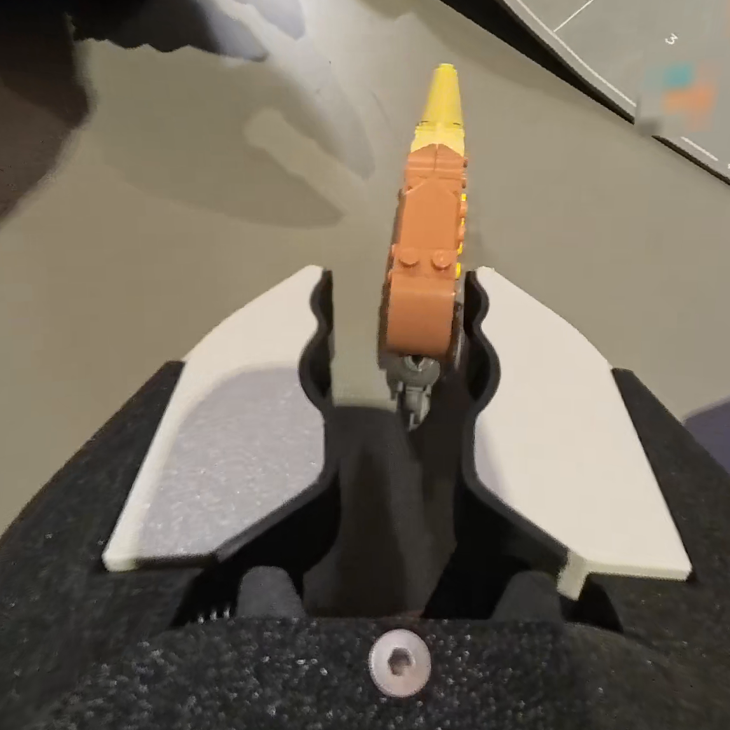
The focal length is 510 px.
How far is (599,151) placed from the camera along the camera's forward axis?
0.184 m

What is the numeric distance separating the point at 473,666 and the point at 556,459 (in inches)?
1.31

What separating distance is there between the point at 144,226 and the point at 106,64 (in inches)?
3.49

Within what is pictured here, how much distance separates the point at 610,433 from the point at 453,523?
8.3cm

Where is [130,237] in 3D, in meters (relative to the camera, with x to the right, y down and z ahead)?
(-0.086, -0.048, 0.191)

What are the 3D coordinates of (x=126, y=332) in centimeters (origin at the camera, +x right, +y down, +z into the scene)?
(-8.0, -1.2, 18.0)

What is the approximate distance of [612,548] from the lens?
6.6 cm

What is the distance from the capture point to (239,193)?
0.633 ft

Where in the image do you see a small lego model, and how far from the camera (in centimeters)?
(425, 223), 12.9 centimeters

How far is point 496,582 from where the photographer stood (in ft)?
0.487

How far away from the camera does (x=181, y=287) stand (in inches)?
7.23

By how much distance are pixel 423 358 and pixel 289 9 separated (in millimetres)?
187

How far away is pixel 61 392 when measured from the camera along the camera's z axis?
0.176 metres

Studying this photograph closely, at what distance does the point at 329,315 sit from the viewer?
0.409 ft

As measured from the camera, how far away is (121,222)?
19.3 cm
